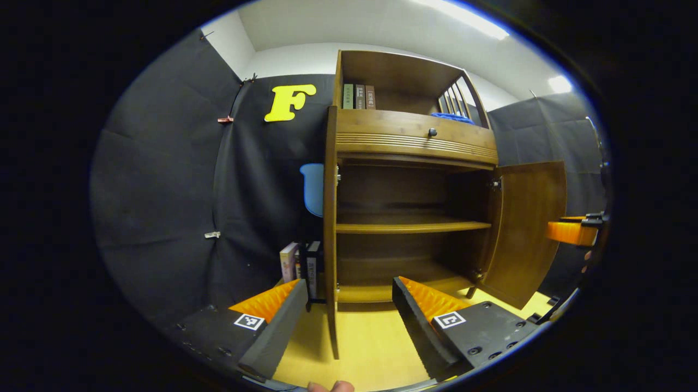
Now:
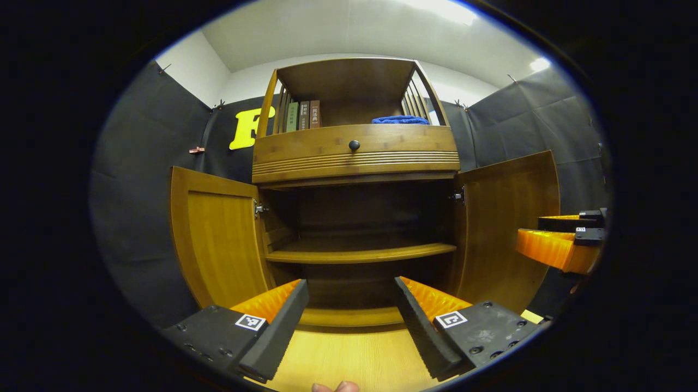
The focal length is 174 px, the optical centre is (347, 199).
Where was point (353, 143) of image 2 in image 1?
[432, 130]
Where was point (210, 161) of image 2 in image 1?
[240, 132]
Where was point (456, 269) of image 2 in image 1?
[489, 242]
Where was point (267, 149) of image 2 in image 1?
[350, 121]
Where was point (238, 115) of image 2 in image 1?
[274, 89]
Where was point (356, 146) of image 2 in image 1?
[435, 133]
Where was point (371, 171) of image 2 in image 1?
[442, 155]
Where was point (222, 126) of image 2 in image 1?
[254, 98]
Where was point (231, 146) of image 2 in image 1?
[267, 118]
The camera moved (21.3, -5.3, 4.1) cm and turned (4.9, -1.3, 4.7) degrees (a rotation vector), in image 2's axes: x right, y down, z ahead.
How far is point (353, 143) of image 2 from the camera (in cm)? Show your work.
In image 1: (432, 130)
Lens distortion: too large to triangulate
Depth ≈ 38.0 cm
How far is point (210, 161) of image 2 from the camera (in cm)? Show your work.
In image 1: (240, 132)
Lens distortion: too large to triangulate
Depth ≈ 81.3 cm
